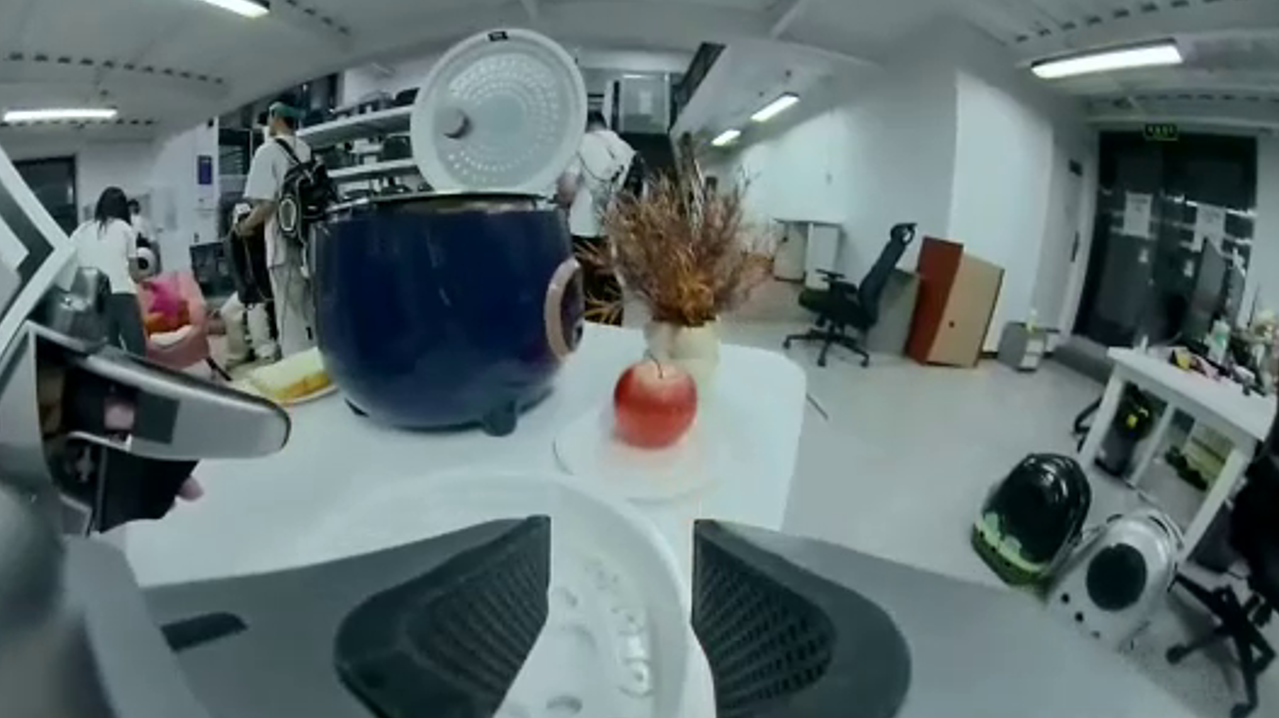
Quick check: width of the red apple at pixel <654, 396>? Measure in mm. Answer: ~70 millimeters.
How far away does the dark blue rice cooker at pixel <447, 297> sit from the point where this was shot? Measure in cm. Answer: ~27.2 centimeters.
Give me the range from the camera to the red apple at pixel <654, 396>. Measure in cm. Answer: ~30.7 centimeters.
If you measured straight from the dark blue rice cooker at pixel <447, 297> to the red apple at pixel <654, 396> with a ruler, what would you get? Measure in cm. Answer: ~18.7 centimeters.
